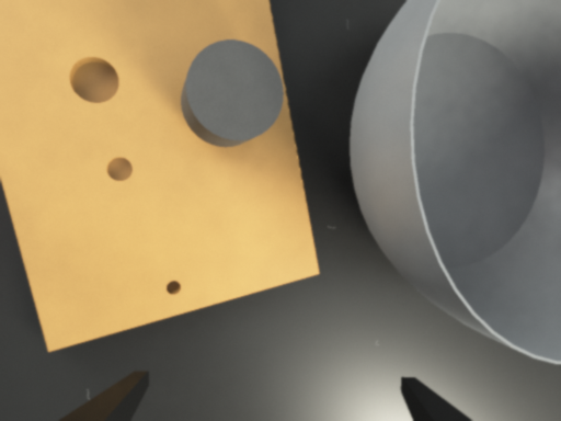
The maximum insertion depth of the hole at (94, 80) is 7 mm.
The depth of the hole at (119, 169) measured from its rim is 4 mm.
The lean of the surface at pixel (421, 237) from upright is 0 deg.
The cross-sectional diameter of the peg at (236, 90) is 40 mm.
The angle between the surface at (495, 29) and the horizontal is 56 deg.
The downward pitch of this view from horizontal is 72 deg.
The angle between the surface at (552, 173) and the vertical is 34 deg.
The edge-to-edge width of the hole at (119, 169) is 11 mm.
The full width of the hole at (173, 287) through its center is 7 mm.
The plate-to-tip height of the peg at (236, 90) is 28 mm.
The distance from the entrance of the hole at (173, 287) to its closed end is 6 mm.
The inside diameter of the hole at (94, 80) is 19 mm.
